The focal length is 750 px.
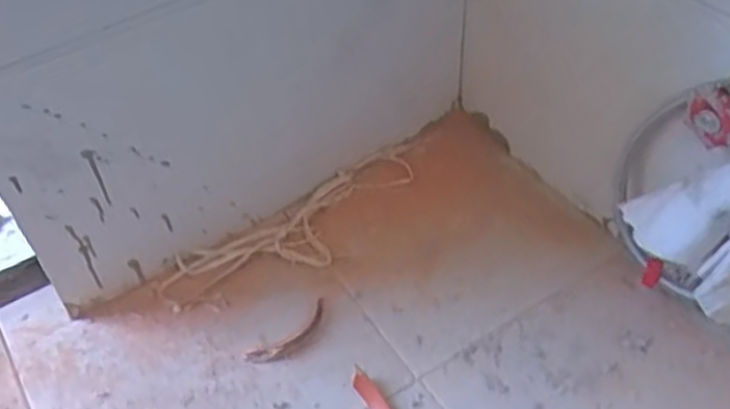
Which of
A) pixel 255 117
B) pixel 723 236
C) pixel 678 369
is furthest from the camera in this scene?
pixel 255 117

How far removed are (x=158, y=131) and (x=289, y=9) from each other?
0.164 metres

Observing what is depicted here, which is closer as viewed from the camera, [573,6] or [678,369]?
[678,369]

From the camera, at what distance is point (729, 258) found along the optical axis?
566 mm

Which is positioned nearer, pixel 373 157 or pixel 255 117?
pixel 255 117

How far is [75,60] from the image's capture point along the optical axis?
1.914ft

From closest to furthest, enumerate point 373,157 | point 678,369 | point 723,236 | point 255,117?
point 723,236
point 678,369
point 255,117
point 373,157

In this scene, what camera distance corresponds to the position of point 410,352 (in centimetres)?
71.0

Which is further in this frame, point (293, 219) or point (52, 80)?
point (293, 219)

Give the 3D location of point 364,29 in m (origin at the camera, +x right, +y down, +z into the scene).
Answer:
(-0.001, -0.180, 0.775)

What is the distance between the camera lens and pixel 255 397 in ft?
2.238

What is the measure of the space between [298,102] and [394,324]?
0.246 m

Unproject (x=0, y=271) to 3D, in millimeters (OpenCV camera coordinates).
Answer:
(-379, 70, 784)

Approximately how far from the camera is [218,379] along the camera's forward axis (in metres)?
0.697

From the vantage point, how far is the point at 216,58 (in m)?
0.673

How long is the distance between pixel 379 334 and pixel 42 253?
32.1 cm

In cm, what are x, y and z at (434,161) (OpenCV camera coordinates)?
(8.1, -5.1, 88.7)

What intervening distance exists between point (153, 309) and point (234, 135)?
19.2 cm

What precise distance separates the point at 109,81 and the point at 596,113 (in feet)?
1.641

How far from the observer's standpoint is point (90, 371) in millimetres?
713

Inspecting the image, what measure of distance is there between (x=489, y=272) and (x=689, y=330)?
0.645 ft

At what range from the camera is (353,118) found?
0.834 m

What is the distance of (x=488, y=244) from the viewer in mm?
811
